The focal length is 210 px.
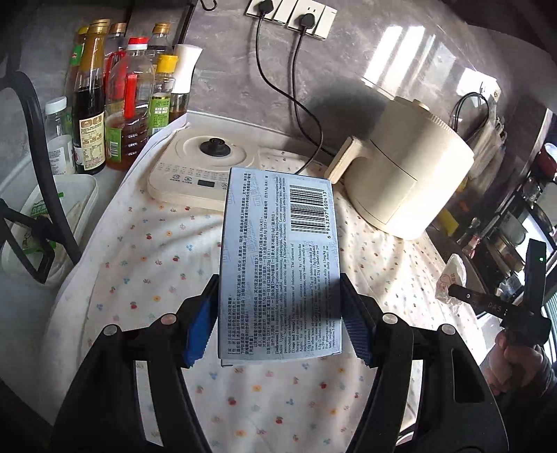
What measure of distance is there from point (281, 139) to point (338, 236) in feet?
0.92

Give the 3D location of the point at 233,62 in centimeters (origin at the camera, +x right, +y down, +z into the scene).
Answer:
(-9.5, -33.9, 35.1)

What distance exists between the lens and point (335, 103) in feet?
1.44

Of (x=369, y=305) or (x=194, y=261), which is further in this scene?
(x=194, y=261)

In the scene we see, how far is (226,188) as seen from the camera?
29.0 centimetres

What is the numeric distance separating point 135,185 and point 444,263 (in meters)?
0.66

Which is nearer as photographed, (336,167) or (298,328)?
(298,328)

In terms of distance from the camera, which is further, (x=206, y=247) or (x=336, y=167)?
(x=336, y=167)

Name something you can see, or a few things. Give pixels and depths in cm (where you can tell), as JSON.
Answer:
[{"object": "white bin", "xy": [80, 190]}, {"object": "cream air fryer", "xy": [407, 177], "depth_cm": 32.0}, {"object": "pale blue medicine box", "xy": [278, 258], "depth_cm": 10.4}, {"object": "flowered cloth", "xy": [167, 264], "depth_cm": 20.3}, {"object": "tissue", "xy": [450, 279], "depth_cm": 22.9}]

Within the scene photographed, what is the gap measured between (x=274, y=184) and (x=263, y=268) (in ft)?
0.15

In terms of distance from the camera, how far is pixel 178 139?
13.51 inches

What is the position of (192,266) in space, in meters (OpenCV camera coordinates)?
(-0.092, 0.046, 0.215)

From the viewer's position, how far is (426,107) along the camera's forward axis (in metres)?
0.29

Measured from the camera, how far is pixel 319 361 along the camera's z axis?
181 mm

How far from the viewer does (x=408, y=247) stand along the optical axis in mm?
398

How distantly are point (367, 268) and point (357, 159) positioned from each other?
0.25 m

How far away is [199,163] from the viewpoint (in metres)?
0.31

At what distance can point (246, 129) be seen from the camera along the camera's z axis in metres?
0.46
